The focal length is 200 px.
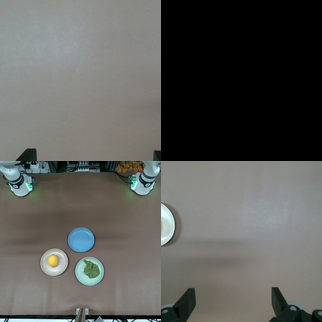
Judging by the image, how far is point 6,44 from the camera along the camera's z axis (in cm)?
65.6

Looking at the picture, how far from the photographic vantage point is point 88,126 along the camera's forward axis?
0.64 meters

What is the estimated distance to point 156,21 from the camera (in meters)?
0.57

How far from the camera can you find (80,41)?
2.017 feet

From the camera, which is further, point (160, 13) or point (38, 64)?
point (38, 64)

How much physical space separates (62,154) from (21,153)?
140 mm

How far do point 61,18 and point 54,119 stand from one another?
318mm

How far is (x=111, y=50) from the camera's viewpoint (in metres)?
0.60

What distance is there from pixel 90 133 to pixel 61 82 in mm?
190

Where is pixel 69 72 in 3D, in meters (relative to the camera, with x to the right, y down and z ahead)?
(-0.034, -0.024, 0.632)

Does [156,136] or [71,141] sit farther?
[71,141]

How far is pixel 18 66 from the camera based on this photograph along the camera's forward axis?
65.9 centimetres

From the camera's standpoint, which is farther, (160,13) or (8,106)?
(8,106)

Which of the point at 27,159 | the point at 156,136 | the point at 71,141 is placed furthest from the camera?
the point at 71,141

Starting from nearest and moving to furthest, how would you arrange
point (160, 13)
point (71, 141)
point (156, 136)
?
point (160, 13) < point (156, 136) < point (71, 141)

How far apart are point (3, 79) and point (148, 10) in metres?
0.50

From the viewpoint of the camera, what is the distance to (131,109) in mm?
612

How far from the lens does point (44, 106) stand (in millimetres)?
659

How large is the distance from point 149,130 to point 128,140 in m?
0.07

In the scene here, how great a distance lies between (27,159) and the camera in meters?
0.14

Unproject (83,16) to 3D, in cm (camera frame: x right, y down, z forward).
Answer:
(1.2, -19.4, 60.4)

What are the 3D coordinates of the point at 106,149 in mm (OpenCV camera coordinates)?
(84, 226, 641)

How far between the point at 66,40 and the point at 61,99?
7.31 inches
